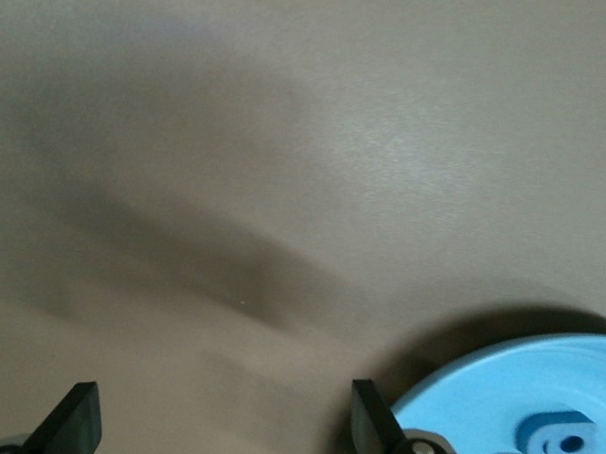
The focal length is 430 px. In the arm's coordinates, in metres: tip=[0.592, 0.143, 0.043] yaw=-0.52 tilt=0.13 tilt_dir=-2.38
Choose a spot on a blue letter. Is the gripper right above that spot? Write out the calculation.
Blue letter: at (563, 442)
Going straight down, the gripper lands at: (234, 330)
Gap right in the image: about 0.165 m
Gap up in the image: about -0.060 m
Image right, in the arm's axes = (cos(yaw), sin(yaw)) = (cos(-0.52), sin(-0.52)) = (0.868, -0.497)
Image up, in the arm's axes = (-sin(yaw), cos(yaw)) = (0.497, 0.868)
Move = gap right * image right + gap up * image up = 0.165 * (0.868, -0.497) + (-0.060) * (0.497, 0.868) = (0.113, -0.134) m
New position = tip + move = (0.592, 0.143) + (0.113, -0.134) = (0.705, 0.009) m
Length of the move = sqrt(0.113^2 + (-0.134)^2) = 0.175 m
Lined up (within 0.02 m)? 0.175 >= 0.02, so no
